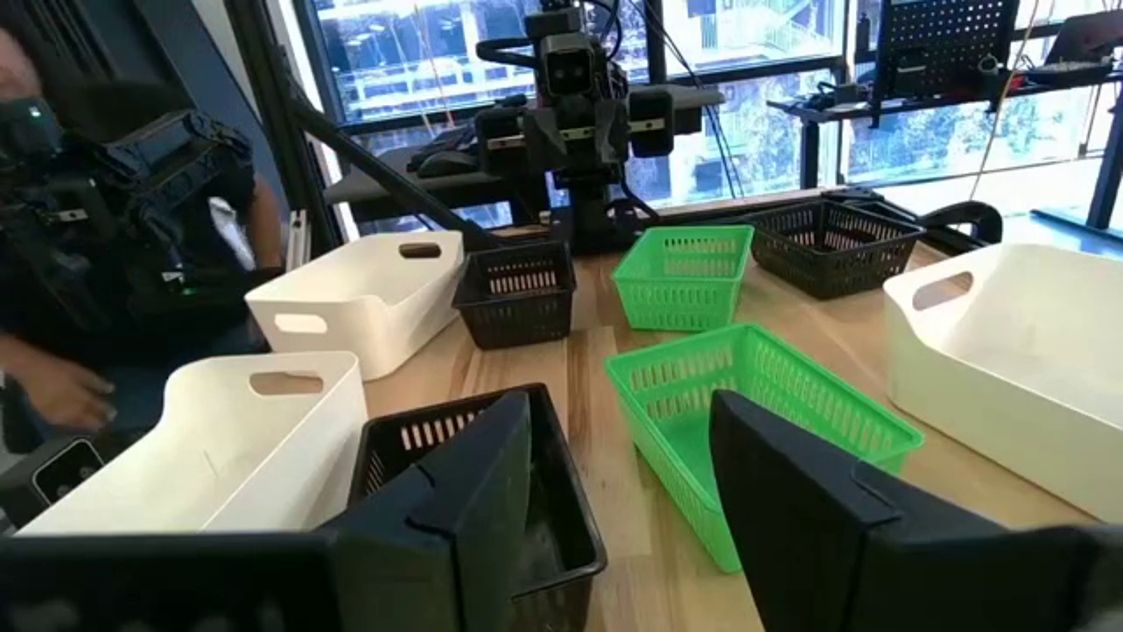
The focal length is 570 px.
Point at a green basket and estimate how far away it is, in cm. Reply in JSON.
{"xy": [699, 281], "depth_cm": 48.7}
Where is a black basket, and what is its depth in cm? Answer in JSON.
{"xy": [513, 301], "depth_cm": 50.4}
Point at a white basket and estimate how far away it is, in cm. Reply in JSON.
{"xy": [1004, 357], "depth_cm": 40.3}
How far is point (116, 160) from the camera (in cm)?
70.0
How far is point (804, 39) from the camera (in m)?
3.16
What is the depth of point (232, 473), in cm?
40.3
